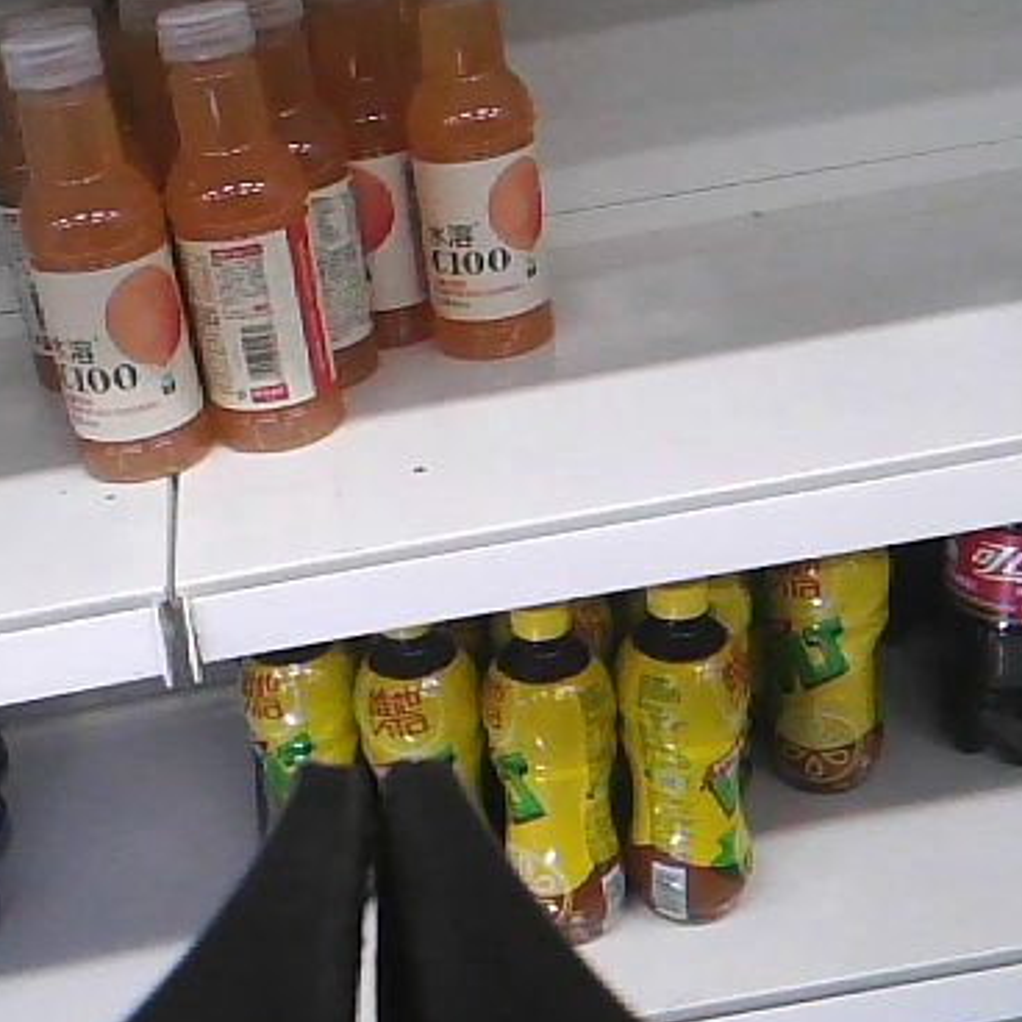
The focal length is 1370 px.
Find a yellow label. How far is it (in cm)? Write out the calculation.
Position in the image: (554, 731)
Edges: (503, 784), (608, 774)
Span in pixels = sqrt((608 - 503)**2 + (784 - 774)**2) = 105 px
Physical span ~ 5.4 cm
Distance = focal length * physical span / span in pixels = 1370 * 5.4 / 105 = 70.5 cm
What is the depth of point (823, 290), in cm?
73.1
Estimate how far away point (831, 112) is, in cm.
83.7
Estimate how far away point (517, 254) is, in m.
0.69
